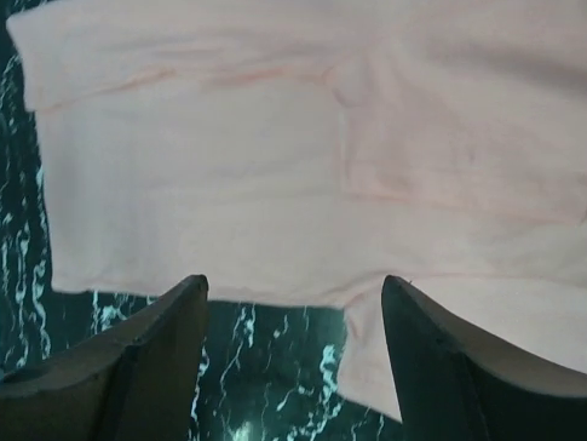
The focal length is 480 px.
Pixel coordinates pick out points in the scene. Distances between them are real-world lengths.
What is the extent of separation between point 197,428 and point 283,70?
39.3cm

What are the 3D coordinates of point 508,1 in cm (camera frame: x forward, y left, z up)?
(31.5, -14.5, 14.7)

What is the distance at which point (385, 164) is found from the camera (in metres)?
0.373

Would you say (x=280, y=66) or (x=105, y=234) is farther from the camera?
(x=105, y=234)

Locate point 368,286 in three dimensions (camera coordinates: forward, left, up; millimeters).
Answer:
(398, -63, -55)

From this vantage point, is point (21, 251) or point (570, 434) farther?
point (21, 251)

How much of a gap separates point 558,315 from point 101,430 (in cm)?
33.7

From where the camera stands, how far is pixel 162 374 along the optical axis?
100 millimetres

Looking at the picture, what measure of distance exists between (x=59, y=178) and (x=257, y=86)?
305 millimetres

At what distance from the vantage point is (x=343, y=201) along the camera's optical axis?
0.398m

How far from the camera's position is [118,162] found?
52.5cm

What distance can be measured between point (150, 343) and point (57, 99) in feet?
1.828

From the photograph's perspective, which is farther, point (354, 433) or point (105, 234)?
point (105, 234)

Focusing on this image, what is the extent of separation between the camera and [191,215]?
1.583 ft

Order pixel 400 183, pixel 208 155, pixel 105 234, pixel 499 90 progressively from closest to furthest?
pixel 499 90
pixel 400 183
pixel 208 155
pixel 105 234

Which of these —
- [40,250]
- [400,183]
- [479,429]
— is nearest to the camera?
[479,429]

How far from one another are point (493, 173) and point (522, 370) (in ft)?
0.940

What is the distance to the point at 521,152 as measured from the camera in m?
0.324

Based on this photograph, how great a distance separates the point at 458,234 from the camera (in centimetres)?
35.5

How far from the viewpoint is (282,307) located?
0.447m

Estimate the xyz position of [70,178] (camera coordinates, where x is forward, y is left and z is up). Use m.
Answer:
(0.570, 0.267, 0.050)

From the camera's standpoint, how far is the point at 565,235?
318 millimetres

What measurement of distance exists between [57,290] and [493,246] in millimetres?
532
